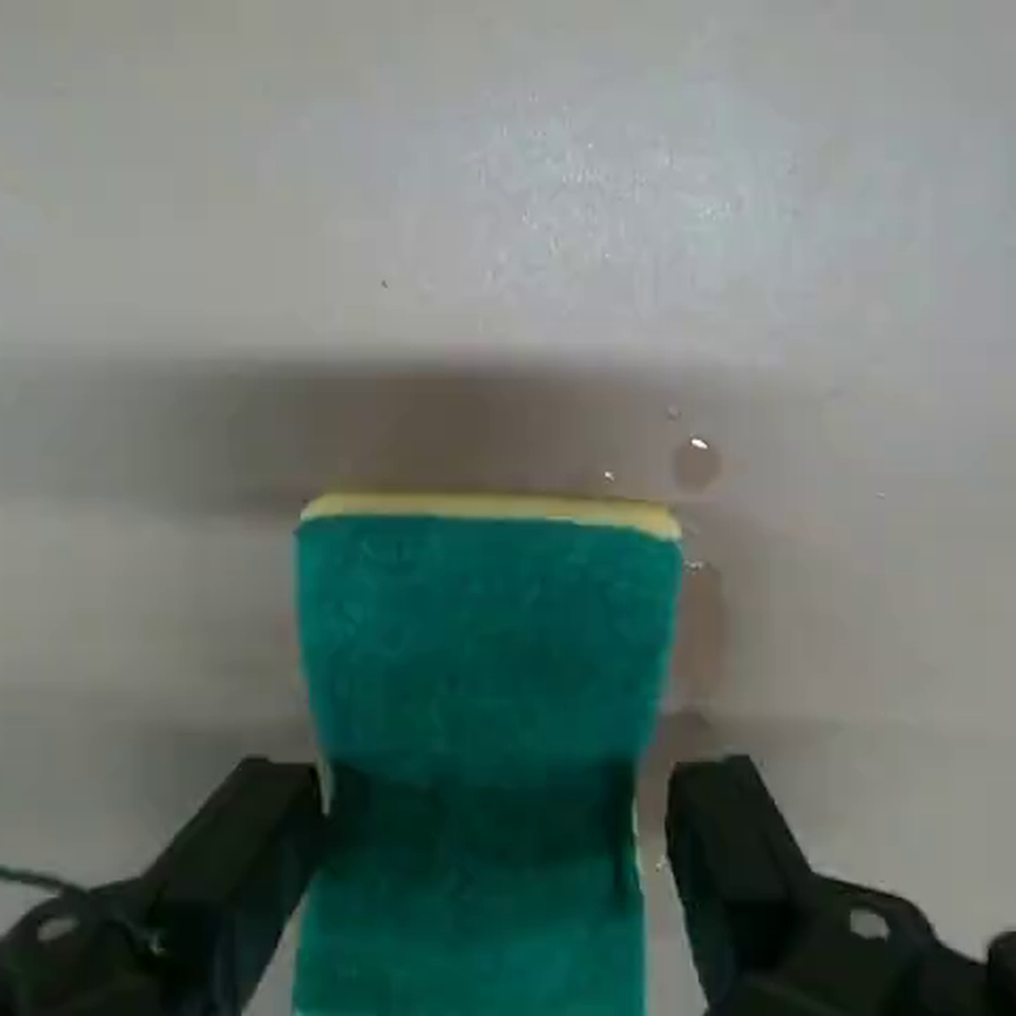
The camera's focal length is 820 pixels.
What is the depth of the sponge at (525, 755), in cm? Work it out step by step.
Actual size ≈ 5.7 cm
Opposite edges: (323, 755), (639, 756)
Size in pixels = sqrt((639 - 323)^2 + (756 - 755)^2) = 316 px
Depth = focal length * actual size / size in pixels = 820 * 5.7 / 316 = 14.8 cm
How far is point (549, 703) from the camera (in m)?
0.145
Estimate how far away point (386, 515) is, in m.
0.136
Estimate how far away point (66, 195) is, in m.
0.152
